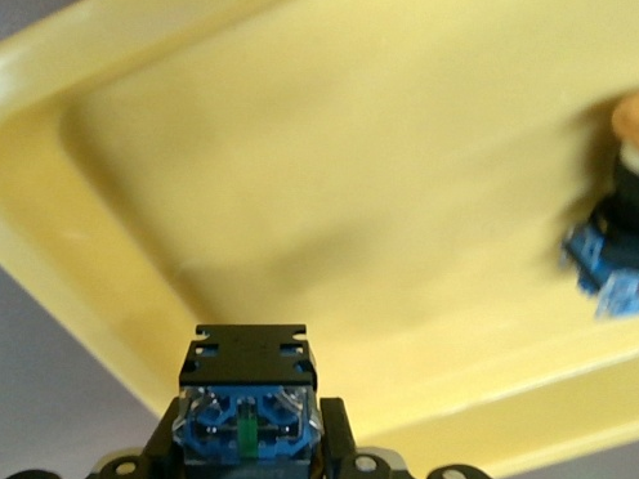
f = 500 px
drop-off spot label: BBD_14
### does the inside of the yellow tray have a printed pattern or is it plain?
it's plain

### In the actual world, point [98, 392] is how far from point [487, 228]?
A string stretched from point [98, 392] to point [487, 228] would measure 7.2 in.

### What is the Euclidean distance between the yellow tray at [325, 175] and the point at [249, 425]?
From the yellow tray at [325, 175] to the point at [249, 425] it is 3.3 in.

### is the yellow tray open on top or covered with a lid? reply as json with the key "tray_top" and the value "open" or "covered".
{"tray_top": "open"}

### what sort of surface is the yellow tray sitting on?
a plain grey surface

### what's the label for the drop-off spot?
BBD_14

